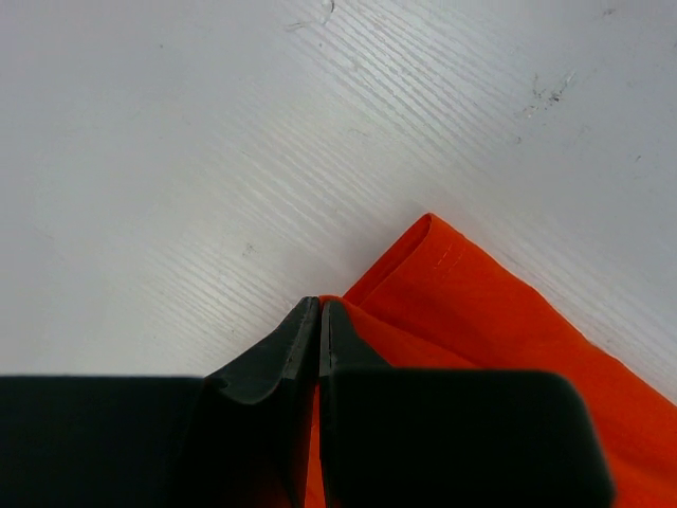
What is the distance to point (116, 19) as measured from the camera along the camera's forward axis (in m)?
0.174

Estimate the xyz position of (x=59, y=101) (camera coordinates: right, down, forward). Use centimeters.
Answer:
(-12.2, -7.1, 18.2)

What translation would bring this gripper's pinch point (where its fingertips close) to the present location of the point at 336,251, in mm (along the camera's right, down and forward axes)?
(7, -21, 34)

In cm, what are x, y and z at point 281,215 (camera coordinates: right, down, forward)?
(-2.3, -2.0, 18.3)

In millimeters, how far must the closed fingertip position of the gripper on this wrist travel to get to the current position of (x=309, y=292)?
39

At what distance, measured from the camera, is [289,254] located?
186 mm

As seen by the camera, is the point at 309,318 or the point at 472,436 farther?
the point at 309,318

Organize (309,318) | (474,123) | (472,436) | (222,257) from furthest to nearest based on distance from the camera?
(222,257), (474,123), (309,318), (472,436)

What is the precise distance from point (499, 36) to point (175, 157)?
0.144 meters

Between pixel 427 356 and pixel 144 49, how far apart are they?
7.12 inches

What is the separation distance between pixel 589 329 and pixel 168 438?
0.639ft

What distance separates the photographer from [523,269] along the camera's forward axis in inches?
7.00

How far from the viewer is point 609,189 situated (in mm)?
169

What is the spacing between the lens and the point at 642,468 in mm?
183

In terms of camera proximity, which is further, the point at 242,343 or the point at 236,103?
the point at 242,343

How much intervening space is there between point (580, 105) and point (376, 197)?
0.089 m

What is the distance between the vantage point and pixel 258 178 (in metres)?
0.181

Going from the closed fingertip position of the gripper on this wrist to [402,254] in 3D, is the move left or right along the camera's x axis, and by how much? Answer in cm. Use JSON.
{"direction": "right", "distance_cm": 3.4}

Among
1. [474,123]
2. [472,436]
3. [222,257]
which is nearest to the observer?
[472,436]

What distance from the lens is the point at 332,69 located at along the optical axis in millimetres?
170

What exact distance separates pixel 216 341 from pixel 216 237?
0.050 meters

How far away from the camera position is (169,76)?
6.93 inches

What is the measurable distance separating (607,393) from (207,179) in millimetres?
200

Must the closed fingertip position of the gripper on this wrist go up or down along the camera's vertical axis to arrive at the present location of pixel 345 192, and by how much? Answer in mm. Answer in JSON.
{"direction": "up", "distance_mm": 46}

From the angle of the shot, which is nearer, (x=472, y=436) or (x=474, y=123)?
(x=472, y=436)

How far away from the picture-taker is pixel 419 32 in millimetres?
164

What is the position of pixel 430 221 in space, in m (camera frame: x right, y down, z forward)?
(0.040, -0.016, 0.174)
